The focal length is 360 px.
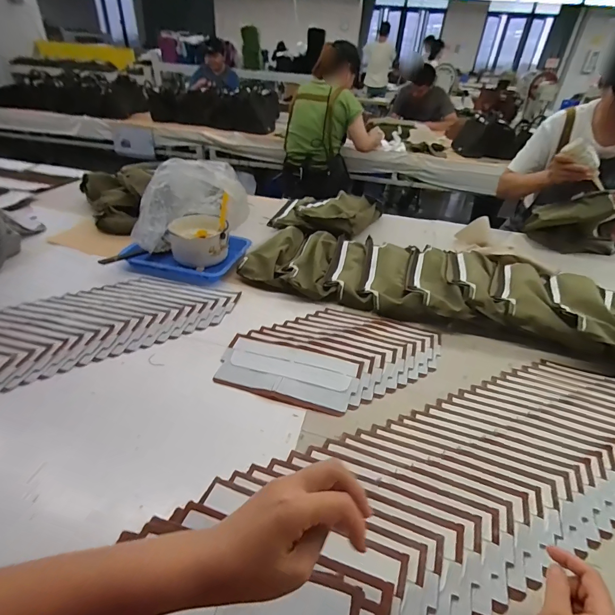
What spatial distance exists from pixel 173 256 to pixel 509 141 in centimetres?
232.4

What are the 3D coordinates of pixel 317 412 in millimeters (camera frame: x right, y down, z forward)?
(16, 167, 573)

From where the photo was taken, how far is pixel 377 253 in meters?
0.967

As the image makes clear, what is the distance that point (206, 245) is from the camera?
87.5 cm

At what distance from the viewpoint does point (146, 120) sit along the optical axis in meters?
2.391

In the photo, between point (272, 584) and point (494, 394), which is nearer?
point (272, 584)

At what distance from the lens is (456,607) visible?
369mm

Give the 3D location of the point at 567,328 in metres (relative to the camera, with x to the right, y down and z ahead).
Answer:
(0.502, 0.040, 0.697)

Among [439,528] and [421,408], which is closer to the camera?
[439,528]

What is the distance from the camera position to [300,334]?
728mm

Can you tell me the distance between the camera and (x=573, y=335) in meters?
0.694

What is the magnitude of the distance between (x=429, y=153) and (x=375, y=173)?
36.6 centimetres

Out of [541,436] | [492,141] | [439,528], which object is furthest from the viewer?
[492,141]

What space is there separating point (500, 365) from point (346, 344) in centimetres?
29.7

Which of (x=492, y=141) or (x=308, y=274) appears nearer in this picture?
(x=308, y=274)

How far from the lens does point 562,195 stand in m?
1.277

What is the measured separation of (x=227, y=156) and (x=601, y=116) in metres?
2.082

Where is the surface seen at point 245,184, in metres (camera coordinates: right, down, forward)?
(-0.441, -0.873, 2.555)

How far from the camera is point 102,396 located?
23.55 inches

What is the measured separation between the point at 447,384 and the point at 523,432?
0.132 metres

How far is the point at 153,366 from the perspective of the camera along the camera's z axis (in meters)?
0.639

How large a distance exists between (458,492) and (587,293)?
59.1 centimetres

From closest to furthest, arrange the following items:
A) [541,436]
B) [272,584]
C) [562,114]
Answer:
[272,584]
[541,436]
[562,114]
